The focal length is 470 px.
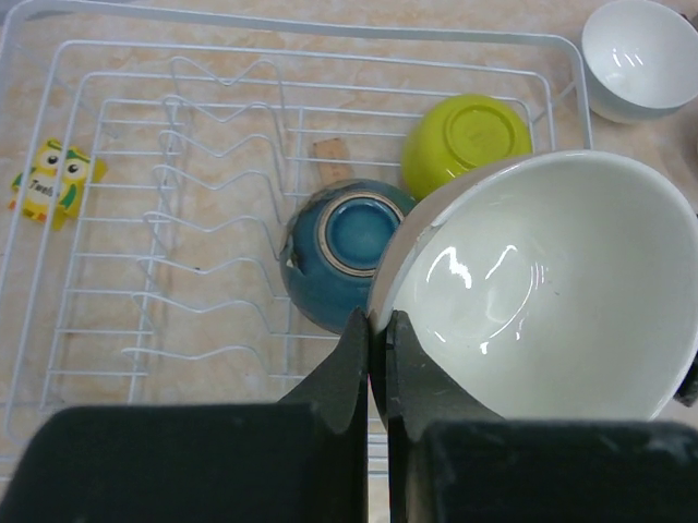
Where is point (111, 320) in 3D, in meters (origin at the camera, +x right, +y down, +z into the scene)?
(-0.190, 0.048, 0.392)

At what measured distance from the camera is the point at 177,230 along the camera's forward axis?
1.360 ft

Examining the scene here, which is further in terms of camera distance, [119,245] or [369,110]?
[369,110]

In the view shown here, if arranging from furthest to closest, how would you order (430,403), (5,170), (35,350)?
(5,170) → (35,350) → (430,403)

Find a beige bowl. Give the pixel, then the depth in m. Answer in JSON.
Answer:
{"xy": [556, 295], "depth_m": 0.184}

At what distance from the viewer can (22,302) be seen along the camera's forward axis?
15.54 inches

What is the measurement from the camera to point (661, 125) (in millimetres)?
454

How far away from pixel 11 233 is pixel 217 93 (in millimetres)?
208

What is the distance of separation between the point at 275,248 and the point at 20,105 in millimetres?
270

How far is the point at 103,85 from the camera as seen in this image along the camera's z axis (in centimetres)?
45.1

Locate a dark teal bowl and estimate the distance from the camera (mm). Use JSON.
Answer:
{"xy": [337, 256], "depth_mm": 311}

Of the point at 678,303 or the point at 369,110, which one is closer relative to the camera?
the point at 678,303

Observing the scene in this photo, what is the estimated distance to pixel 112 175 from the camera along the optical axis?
42.6cm

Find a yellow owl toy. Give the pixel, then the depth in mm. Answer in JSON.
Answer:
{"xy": [48, 178], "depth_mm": 405}

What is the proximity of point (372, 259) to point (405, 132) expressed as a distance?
0.603 ft

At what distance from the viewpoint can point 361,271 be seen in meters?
0.309

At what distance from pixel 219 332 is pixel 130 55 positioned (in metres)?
0.284

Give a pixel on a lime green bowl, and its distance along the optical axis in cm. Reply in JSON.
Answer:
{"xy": [466, 135], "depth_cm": 36.2}

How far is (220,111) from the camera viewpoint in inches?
17.58

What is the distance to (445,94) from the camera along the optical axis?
0.445 m

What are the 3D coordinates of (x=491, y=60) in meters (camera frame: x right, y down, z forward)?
(0.146, -0.205, 0.470)

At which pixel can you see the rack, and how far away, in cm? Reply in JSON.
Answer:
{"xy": [273, 22], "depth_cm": 47.1}
